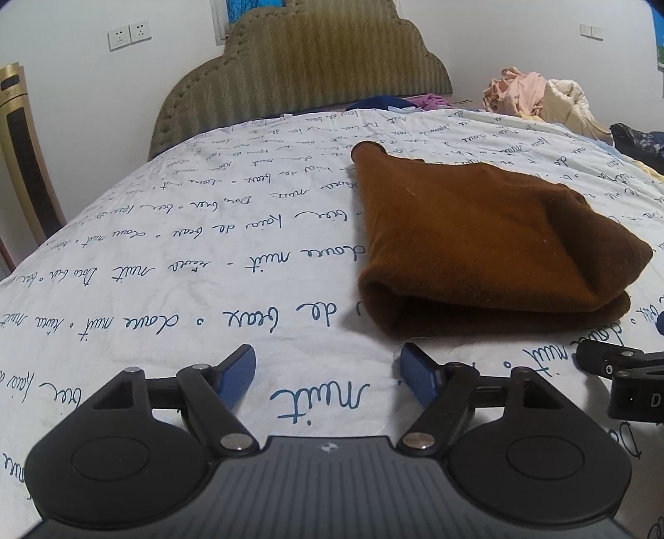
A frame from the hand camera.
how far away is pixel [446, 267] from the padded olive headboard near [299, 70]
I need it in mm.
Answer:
I get 1431 mm.
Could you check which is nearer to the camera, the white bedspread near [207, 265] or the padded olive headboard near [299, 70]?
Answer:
The white bedspread.
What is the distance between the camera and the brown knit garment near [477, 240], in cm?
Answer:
Roughly 16.6 cm.
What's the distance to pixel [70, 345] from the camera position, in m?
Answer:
It's roughly 0.173 m from the lens.
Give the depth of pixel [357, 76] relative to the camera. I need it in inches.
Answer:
Close to 55.8 in.
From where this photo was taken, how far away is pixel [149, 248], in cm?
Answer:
I'd estimate 27.4 cm.
